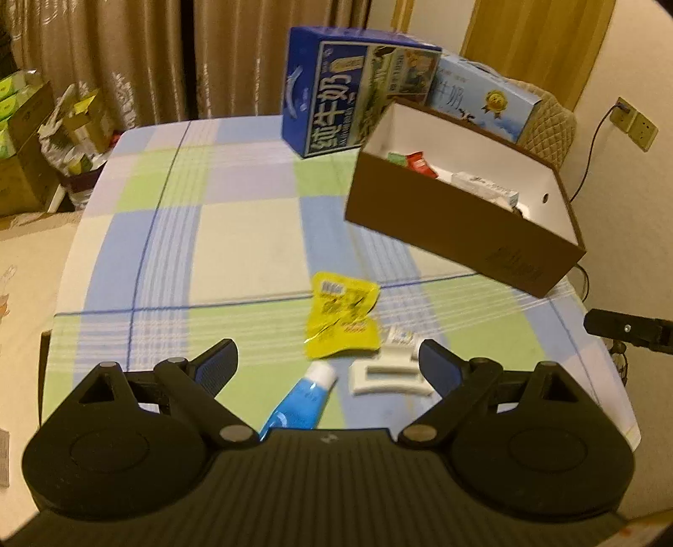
Pixel 426,279 appears at a camera distance of 41 cm.
Between the open brown cardboard box @ 459,235 and the crinkled yellow foil snack packet @ 341,320, the object deeper in the scene is the open brown cardboard box.
Depth comparison of the checked table @ 235,235 and pixel 425,365: the farther is the checked table @ 235,235.
Comparing pixel 187,307 with pixel 438,221, the nearer to the camera is pixel 187,307.
From the look of it, pixel 465,128 is 50 cm from the camera.
The distance from the camera to pixel 180,32 is 98 cm.
From the lens, pixel 152,65 is about 105 cm away.
The crinkled yellow foil snack packet @ 341,320 lies at a distance from the checked table @ 235,235 of about 19 cm.
